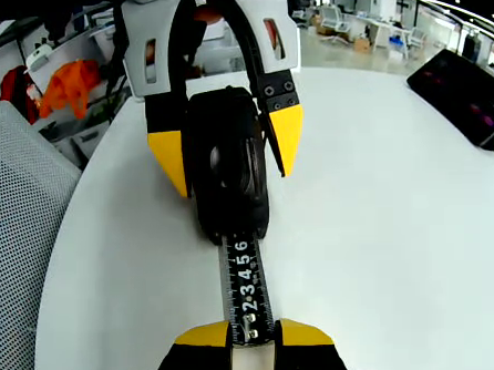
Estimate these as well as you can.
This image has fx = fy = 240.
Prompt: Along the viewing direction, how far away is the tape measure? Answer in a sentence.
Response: The tape measure appears at a camera distance of 118 mm.

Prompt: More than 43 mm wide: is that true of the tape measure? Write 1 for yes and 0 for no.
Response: 0

